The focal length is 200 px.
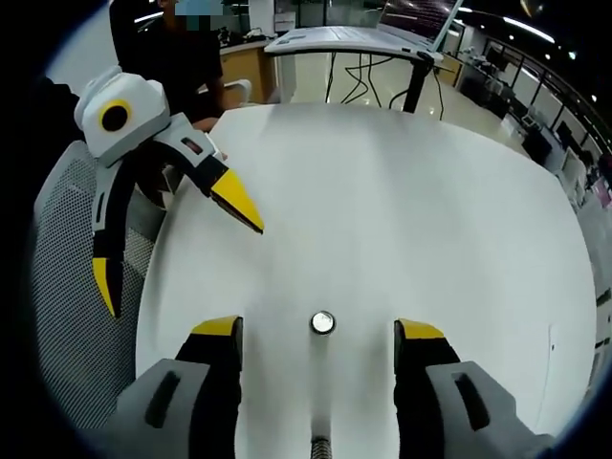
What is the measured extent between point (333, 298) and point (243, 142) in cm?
25.8

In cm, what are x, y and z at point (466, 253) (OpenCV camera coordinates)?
(17.7, 2.3, 18.6)

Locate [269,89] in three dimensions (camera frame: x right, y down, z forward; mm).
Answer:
(-433, -1404, 1573)

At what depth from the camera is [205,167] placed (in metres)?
0.127

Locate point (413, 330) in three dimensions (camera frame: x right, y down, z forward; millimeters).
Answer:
(53, 51, 89)

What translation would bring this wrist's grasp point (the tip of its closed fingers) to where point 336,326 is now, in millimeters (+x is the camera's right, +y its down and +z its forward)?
(15, 16, 31)

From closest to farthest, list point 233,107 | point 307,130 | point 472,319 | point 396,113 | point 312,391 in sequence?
1. point 312,391
2. point 472,319
3. point 307,130
4. point 396,113
5. point 233,107

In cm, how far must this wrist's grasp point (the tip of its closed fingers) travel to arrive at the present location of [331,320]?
3.4

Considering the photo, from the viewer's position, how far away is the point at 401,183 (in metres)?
0.234

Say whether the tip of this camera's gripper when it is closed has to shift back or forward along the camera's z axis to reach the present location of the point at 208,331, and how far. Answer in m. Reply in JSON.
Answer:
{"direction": "back", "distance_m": 0.039}

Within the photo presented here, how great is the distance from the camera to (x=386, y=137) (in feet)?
0.926

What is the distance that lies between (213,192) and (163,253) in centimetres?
13.0

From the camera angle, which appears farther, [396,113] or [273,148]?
[396,113]

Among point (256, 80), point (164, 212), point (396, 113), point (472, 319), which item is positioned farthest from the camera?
point (256, 80)

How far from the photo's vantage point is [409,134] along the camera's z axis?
0.291 meters

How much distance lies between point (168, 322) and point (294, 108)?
0.383 meters

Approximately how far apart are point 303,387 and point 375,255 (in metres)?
0.137

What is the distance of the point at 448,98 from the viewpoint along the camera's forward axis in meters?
2.275

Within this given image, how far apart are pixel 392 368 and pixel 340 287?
89 millimetres

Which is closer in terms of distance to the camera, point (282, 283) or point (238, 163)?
point (282, 283)

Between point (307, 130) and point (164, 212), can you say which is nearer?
point (164, 212)

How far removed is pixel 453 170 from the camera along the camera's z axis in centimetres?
25.2

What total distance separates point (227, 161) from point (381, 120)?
0.267 m

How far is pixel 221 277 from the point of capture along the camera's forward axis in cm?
17.7

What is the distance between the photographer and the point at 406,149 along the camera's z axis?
0.880ft

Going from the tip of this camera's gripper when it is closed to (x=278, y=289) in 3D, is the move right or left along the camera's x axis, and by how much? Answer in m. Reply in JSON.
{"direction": "left", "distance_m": 0.035}

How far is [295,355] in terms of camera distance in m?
0.145
